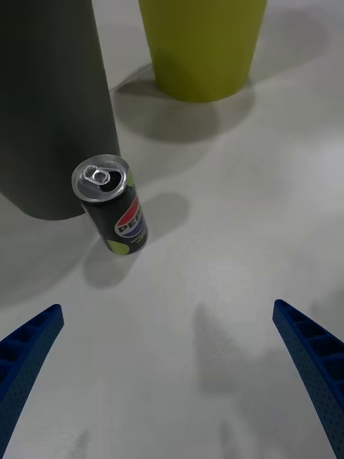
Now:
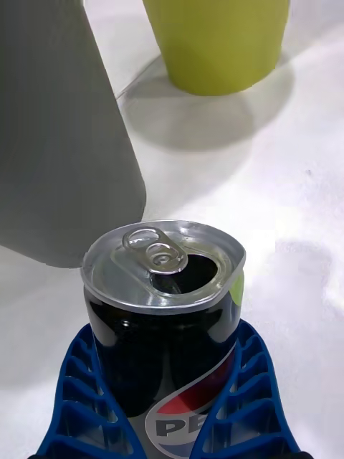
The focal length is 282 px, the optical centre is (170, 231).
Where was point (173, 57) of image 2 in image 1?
[161, 65]
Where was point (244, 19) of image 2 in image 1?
[219, 44]
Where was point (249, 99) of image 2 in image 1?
[219, 108]
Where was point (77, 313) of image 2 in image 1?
[50, 256]
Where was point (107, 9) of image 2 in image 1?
[111, 18]
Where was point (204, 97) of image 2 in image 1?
[183, 102]
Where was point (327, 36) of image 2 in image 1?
[285, 73]
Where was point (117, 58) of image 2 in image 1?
[114, 59]
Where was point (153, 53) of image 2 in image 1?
[145, 61]
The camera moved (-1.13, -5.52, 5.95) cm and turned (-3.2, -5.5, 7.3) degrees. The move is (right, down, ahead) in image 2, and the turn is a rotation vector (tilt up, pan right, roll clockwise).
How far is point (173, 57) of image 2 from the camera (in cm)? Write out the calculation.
Same point in image 1: (161, 65)
Lens distortion: small
Without the rotation = (161, 65) rotated by (3.2, 5.5, -7.3) degrees = (165, 44)
Shift in y = 44 - 57 = -13 px
Pixels from centre = 44 - 231 = -187 px
Depth = (focal length * move down - pixels from centre * move ahead) / shift = (282 * (-5.52) - (-187) * 5.95) / (-13) = (-1556.64 - (-1112.65)) / (-13) = -443.99 / (-13) = 34.2 cm
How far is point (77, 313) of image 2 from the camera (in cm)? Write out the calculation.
Same point in image 1: (50, 256)
Lens distortion: small
Without the rotation = (50, 256) rotated by (3.2, 5.5, -7.3) degrees = (84, 252)
Shift in y = 252 - 313 = -61 px
Pixels from centre = 252 - 231 = 21 px
Depth = (focal length * move down - pixels from centre * move ahead) / shift = (282 * (-5.52) - 21 * 5.95) / (-61) = (-1556.64 - 124.95) / (-61) = -1681.59 / (-61) = 27.6 cm
